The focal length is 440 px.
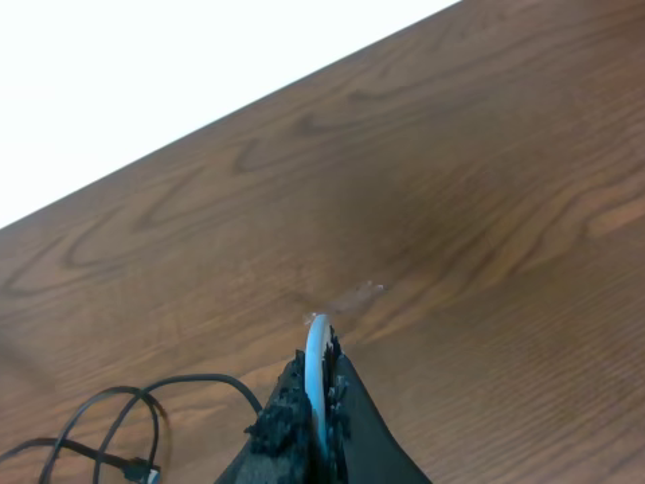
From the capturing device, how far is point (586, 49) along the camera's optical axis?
1.586ft

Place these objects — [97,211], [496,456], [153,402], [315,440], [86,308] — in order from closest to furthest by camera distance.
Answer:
1. [315,440]
2. [496,456]
3. [153,402]
4. [86,308]
5. [97,211]

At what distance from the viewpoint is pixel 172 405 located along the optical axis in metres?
0.415

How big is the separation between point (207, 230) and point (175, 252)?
0.045 meters

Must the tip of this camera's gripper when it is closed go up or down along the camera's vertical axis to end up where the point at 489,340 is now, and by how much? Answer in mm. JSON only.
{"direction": "down", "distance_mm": 50}

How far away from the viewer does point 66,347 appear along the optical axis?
472mm

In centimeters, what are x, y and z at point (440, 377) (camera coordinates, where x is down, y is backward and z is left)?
(11.4, -37.2, -9.9)

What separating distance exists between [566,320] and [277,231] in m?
0.284

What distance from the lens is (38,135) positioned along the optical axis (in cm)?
49.6

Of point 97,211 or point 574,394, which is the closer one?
point 574,394

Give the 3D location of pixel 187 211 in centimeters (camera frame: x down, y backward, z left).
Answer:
(-3.6, -51.6, 16.2)

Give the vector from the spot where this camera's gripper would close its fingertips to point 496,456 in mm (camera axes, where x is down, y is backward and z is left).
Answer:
(130, -243, -137)

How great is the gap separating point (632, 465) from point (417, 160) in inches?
12.43

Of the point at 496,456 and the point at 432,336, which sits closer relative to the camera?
the point at 496,456

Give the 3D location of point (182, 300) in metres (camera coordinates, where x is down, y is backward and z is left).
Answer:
(0.063, -0.464, 0.151)

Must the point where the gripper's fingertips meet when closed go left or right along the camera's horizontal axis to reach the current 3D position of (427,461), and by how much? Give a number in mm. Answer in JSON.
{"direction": "right", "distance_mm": 86}

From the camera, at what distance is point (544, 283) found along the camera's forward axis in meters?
0.386

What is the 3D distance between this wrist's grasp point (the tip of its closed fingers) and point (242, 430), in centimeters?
33.1

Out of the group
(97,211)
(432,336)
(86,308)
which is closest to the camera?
(432,336)

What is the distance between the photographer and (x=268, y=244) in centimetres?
47.1

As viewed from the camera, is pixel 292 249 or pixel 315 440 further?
pixel 292 249

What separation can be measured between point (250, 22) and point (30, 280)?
41.1 cm

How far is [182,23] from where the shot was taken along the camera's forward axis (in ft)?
1.497

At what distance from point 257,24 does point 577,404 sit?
483 millimetres

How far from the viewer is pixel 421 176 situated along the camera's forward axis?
0.462 meters

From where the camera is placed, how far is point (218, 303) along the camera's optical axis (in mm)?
452

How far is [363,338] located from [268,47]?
1.169 ft
